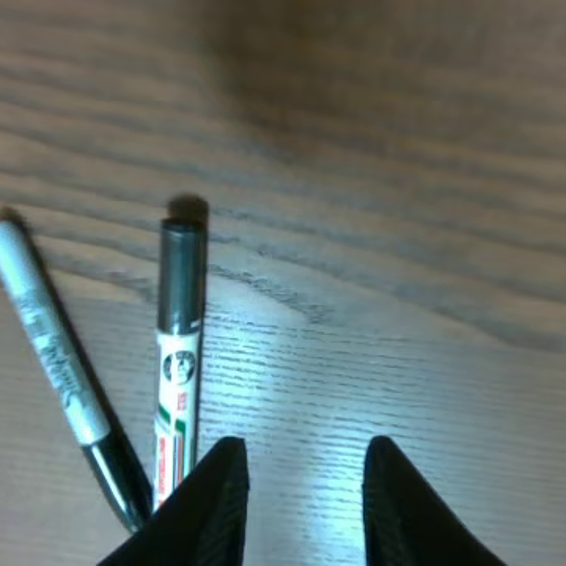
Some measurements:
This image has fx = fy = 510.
Is the gripper to the left of the grey Sharpie marker at (106, 447) in the image? Answer in JSON.
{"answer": false}
Along the approach direction, how far must the gripper still advance to reach the grey Sharpie marker at (106, 447), in mm? Answer in JSON.
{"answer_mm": 76}
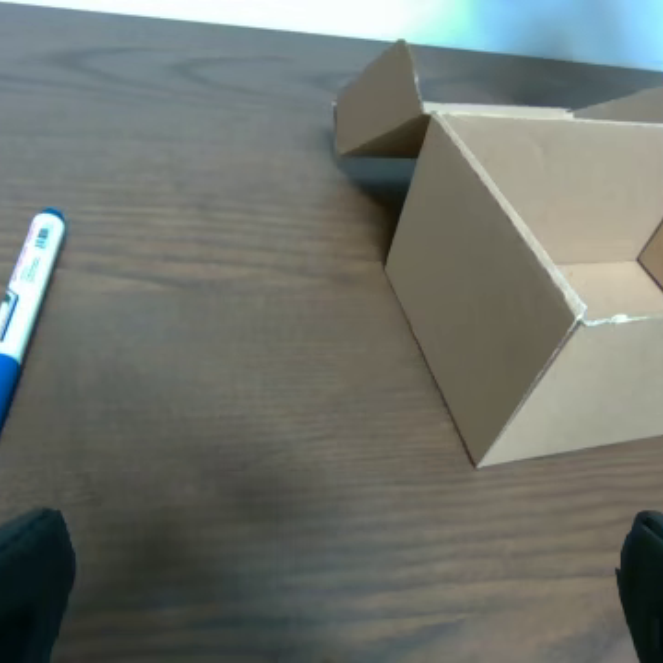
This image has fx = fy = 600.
Is the gripper to the left of the box at (641, 288) in the image? Answer in JSON.
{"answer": true}
Along the approach direction, how far must the gripper still advance to reach the box at (641, 288), in mm? Answer in JSON.
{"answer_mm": 290}
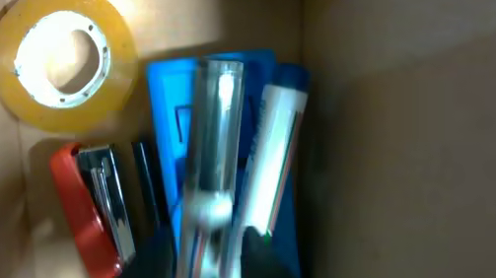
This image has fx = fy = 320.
Is the gripper to the left of the yellow tape roll at (61, 8) in the image? Answer in JSON.
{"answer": false}
Along the approach direction, how far must the gripper still advance to reach the yellow tape roll at (61, 8), in mm? Answer in JSON.
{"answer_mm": 57}
